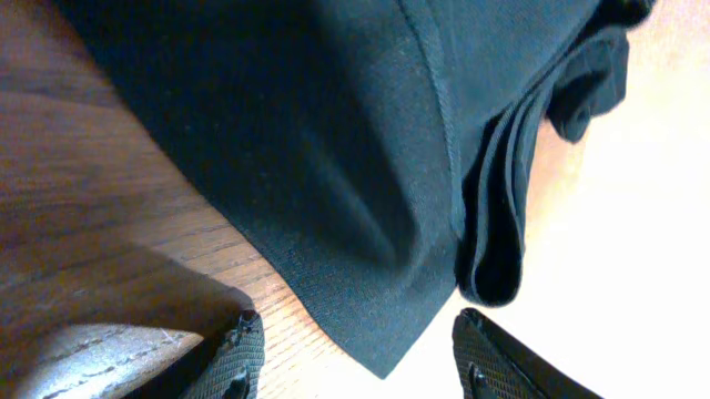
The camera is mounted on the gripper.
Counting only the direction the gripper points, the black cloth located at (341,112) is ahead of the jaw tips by 2.0 cm.
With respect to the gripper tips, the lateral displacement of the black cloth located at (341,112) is 0.3 cm to the left.
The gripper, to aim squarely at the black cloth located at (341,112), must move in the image up.
